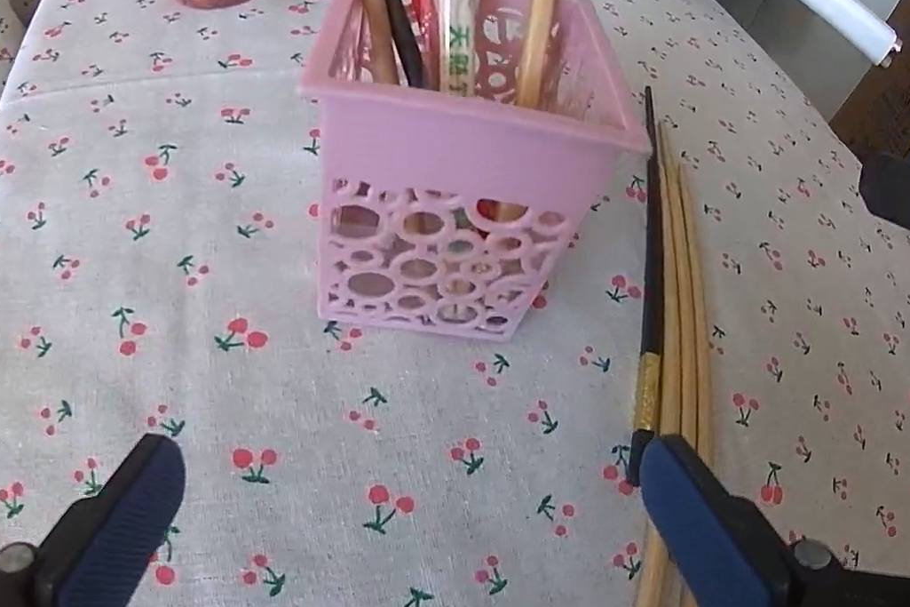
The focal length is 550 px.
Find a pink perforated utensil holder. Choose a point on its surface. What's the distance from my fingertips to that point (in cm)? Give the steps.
Where the fingertips would meet: pixel (409, 428), depth ~ 13.1 cm
Pink perforated utensil holder: pixel (416, 170), depth ~ 12.5 cm
Forward = object depth - fingertip depth = 12.5 - 13.1 = -0.6 cm
Right of the fingertips ~ 0.2 cm
Down from the fingertips ~ -6.1 cm
Distance = sqrt(forward**2 + right**2 + down**2) = sqrt((-0.6)**2 + 0.2**2 + (-6.1)**2) = 6.1 cm
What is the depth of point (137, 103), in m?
0.226
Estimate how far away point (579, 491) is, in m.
0.166
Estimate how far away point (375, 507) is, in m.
0.154
